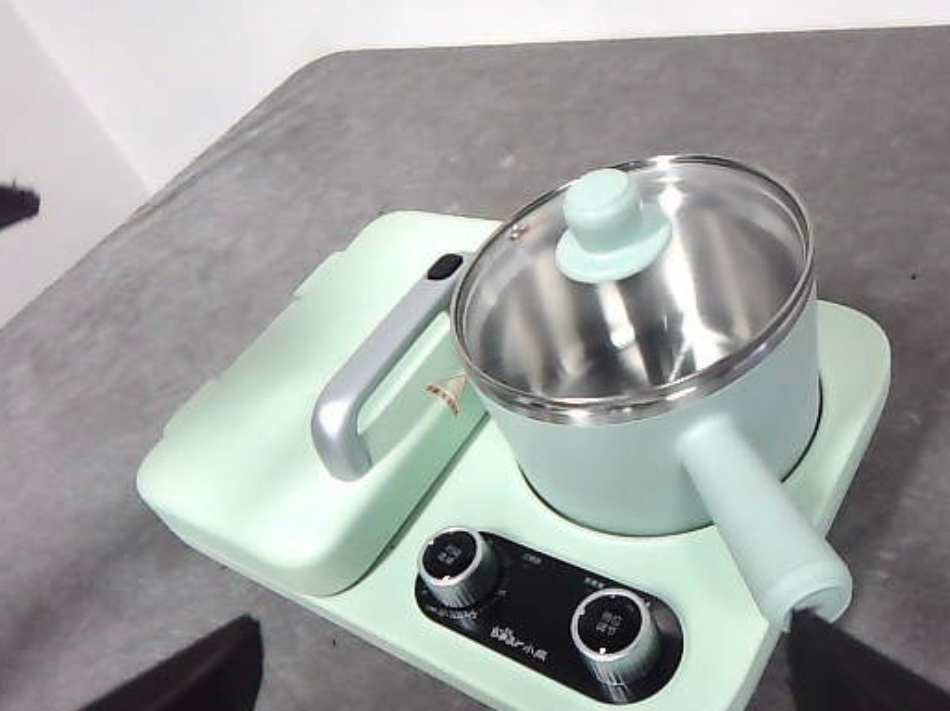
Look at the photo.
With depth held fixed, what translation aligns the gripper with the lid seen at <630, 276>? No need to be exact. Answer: 0.05 m to the right, 0.01 m up
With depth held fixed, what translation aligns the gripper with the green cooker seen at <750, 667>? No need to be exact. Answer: 0.09 m to the right, 0.13 m down
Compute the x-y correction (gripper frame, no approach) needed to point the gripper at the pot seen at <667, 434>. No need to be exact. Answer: 0.05 m to the right, 0.04 m down
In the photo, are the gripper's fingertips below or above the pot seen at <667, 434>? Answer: below
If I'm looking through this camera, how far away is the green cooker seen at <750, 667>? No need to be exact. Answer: about 0.32 m
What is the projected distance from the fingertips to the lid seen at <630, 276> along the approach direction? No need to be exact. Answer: about 0.26 m
